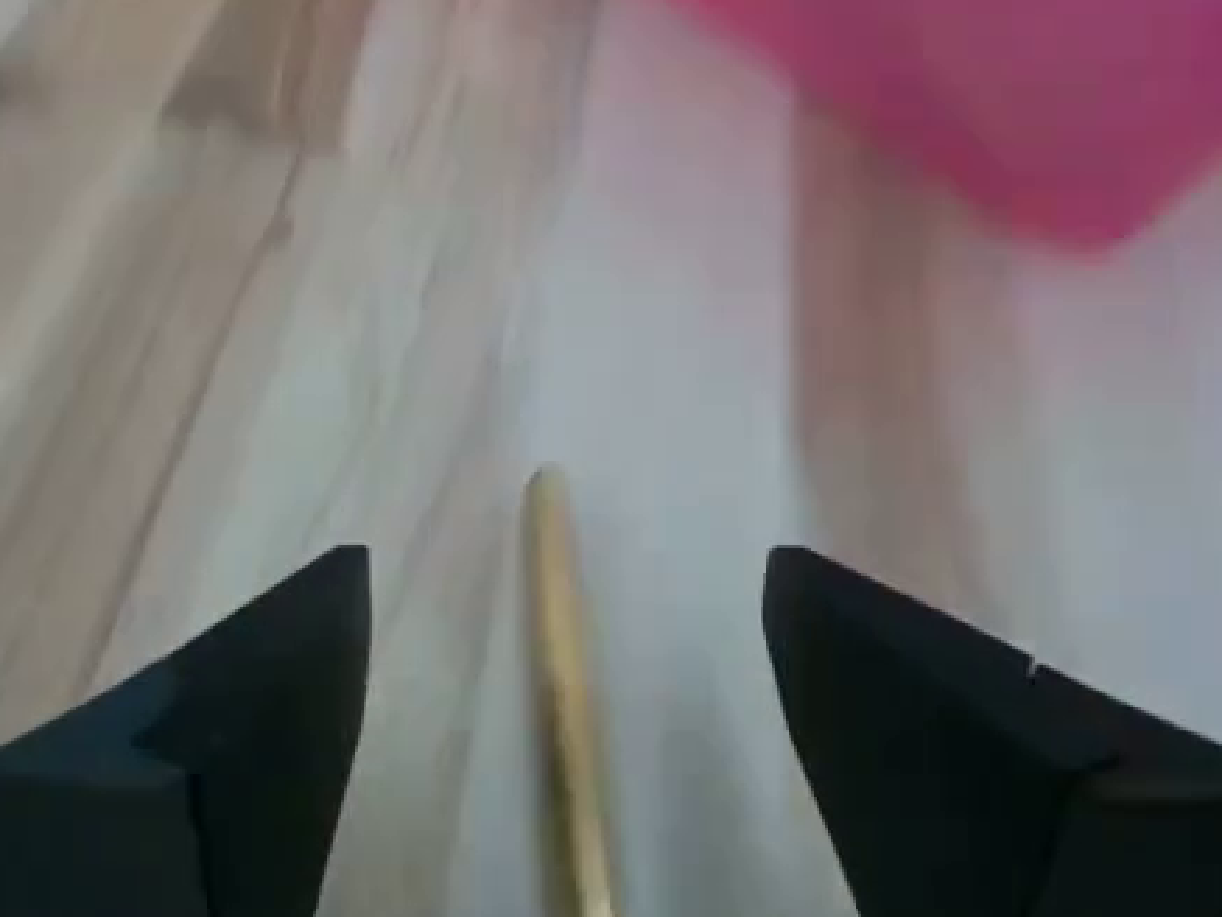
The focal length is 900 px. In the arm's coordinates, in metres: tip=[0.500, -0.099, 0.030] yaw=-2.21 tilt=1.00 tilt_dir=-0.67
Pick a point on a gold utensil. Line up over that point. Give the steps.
Gold utensil: pixel (563, 708)
Spot straight below the gripper: (550, 671)
Offset right in the image ≈ 0.002 m
Offset up in the image ≈ -0.006 m
Image right, in the arm's axes = (cos(yaw), sin(yaw)) = (cos(-2.21), sin(-2.21)) = (-0.597, -0.803)
Image up, in the arm's axes = (-sin(yaw), cos(yaw)) = (0.803, -0.597)
Move = offset right × image right + offset up × image up = 0.002 × (-0.597, -0.803) + (-0.006) × (0.803, -0.597) = (-0.006, 0.002) m
Goal = tip + move = (0.500, -0.099) + (-0.006, 0.002) = (0.494, -0.097) m
Distance to move = √((-0.006)² + 0.002²) = 0.006 m
Lined up already (within 0.02 m)? 0.006 < 0.02, so yes
